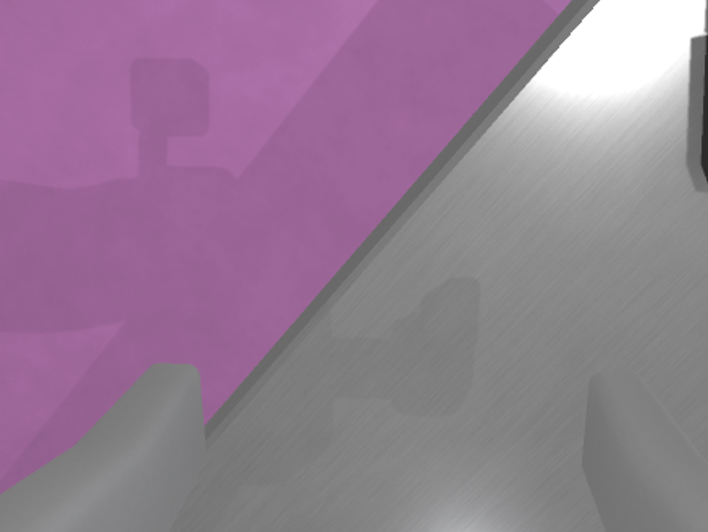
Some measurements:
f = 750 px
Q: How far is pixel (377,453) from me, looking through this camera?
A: 8.6 inches.
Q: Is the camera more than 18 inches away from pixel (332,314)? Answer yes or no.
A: No.
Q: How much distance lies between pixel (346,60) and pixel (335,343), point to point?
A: 34.5 inches.
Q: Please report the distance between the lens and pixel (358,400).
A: 8.4 inches.
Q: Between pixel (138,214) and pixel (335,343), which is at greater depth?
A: Pixel (138,214).
